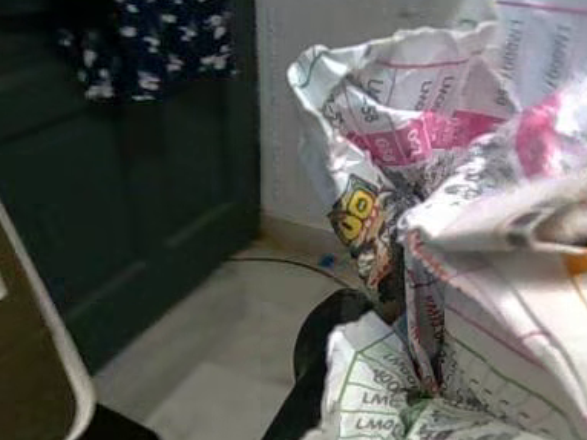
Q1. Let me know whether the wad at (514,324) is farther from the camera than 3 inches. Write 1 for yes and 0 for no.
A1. 0

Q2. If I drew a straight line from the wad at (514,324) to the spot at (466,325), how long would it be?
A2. 0.7 centimeters.

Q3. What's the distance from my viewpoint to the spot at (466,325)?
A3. 7.1 centimeters.

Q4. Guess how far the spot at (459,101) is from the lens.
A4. 9.9 centimeters.

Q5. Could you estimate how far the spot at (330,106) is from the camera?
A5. 9.7 centimeters.

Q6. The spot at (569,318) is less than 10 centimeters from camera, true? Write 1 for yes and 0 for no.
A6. 1

